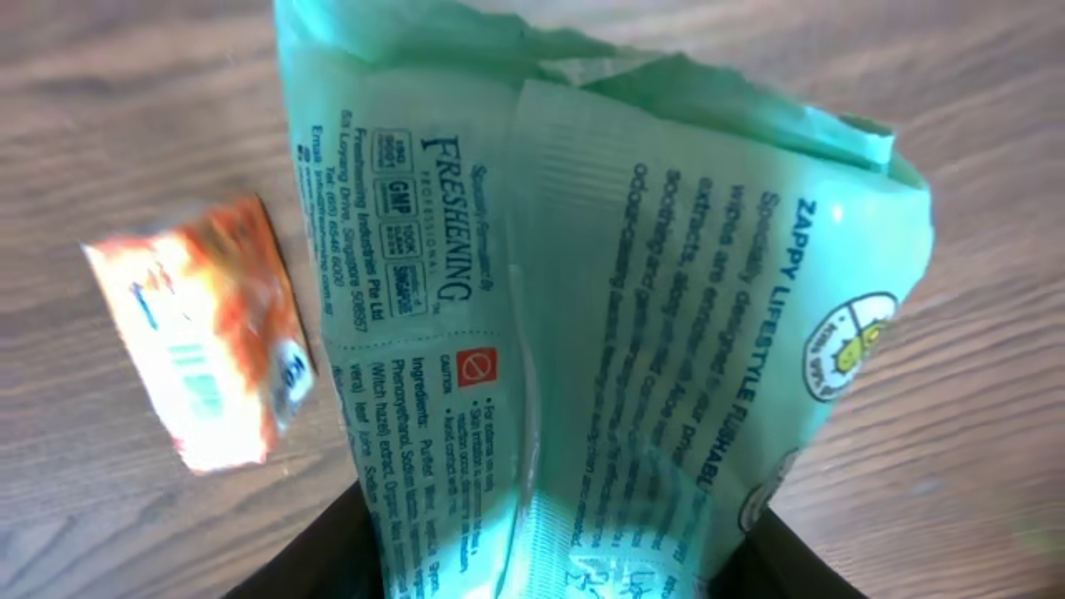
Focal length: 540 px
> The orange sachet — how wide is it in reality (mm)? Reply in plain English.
Best guess: 57 mm.
